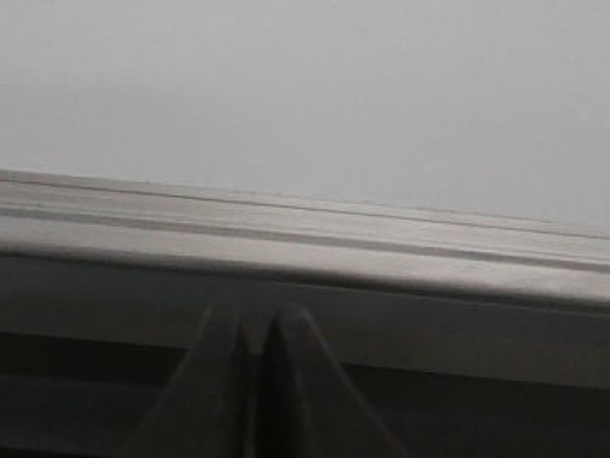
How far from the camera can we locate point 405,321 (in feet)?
0.695

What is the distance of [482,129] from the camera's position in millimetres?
213

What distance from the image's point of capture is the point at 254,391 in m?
0.112

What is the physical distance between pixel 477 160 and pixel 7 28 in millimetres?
123

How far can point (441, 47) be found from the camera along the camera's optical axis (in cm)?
21.2

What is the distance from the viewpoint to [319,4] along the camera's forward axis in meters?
0.210

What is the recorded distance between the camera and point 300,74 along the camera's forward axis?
8.29 inches

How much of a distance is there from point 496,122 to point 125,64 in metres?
0.094

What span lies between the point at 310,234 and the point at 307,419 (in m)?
0.125

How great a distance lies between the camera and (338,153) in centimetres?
21.2

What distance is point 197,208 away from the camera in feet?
0.689

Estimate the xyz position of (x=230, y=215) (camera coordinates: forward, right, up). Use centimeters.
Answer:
(21.0, -1.9, 0.3)

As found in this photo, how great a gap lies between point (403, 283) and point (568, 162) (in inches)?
2.03

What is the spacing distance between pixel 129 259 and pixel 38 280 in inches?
0.88

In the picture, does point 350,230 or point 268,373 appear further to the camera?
point 350,230

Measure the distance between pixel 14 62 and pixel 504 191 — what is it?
0.127m

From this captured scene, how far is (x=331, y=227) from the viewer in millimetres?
212

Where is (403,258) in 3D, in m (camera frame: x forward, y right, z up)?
(0.212, 0.024, -0.007)

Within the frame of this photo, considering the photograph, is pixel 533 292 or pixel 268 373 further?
pixel 533 292

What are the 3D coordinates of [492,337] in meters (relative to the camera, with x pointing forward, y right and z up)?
(0.214, 0.046, -0.026)
